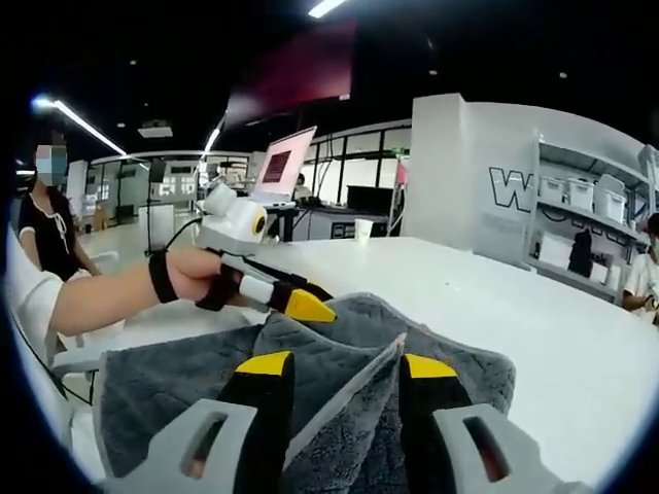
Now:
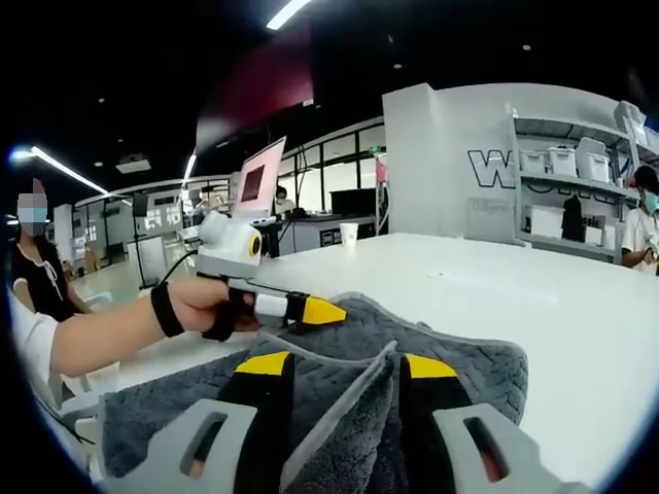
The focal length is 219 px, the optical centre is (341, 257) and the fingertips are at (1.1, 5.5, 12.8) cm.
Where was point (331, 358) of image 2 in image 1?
[339, 343]
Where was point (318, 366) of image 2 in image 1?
[327, 349]
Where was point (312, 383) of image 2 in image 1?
[321, 364]
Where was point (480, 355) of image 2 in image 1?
[473, 362]
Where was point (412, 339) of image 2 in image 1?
[414, 338]
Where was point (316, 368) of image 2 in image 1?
[325, 351]
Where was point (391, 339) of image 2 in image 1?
[400, 332]
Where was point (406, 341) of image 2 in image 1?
[408, 339]
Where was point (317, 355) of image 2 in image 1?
[327, 339]
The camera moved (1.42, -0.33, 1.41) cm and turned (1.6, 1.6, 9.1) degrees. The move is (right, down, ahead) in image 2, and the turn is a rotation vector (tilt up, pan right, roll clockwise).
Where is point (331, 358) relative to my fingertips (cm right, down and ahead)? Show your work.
Match in image 1: (339, 343)
Lens distortion: too large to triangulate
Depth ≈ 18.1 cm
Right of the camera ≈ -0.9 cm
Down from the camera ≈ 9.1 cm
From the fingertips = (right, down, depth) - fingertips = (-0.9, 9.1, 18.1) - (1.1, 5.5, 12.8) = (-2.0, 3.6, 5.3) cm
Between the fingers? no
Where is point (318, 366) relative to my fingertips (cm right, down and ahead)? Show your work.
Match in image 1: (327, 349)
Lens distortion: too large to triangulate
Depth ≈ 17.0 cm
Right of the camera ≈ -1.9 cm
Down from the camera ≈ 9.4 cm
From the fingertips = (right, down, depth) - fingertips = (-1.9, 9.4, 17.0) - (1.1, 5.5, 12.8) = (-3.0, 3.9, 4.2) cm
Between the fingers? no
